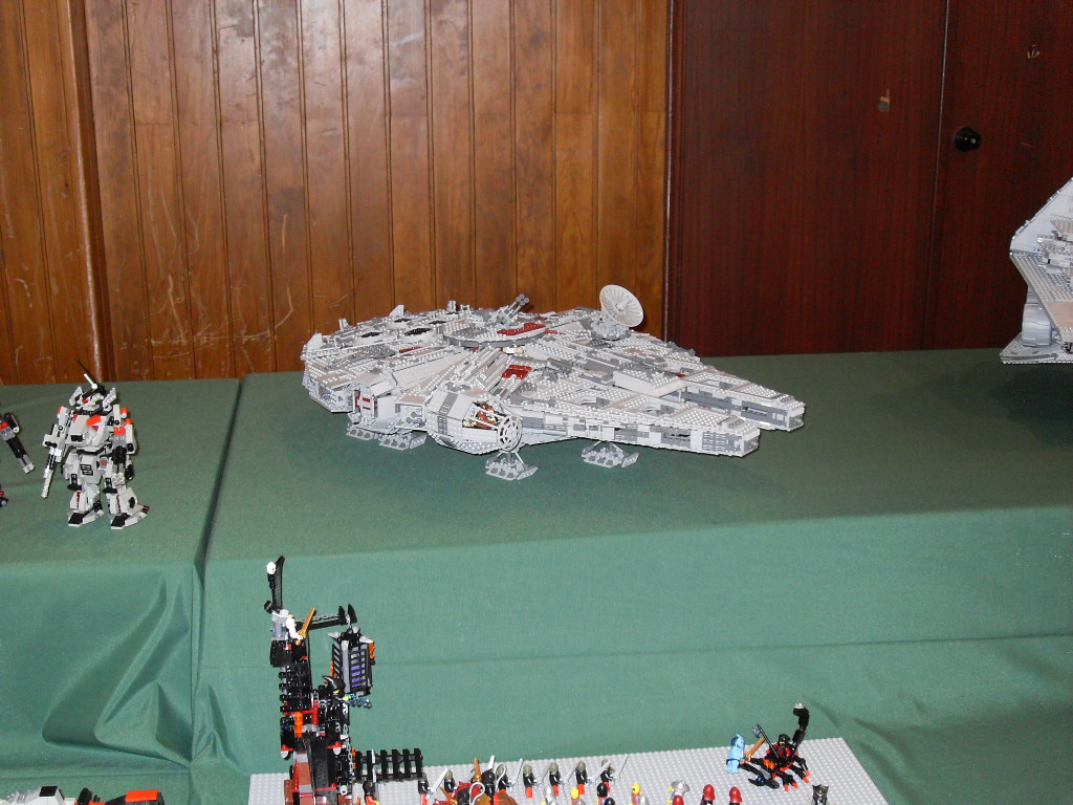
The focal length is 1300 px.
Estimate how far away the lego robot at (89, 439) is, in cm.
166.6
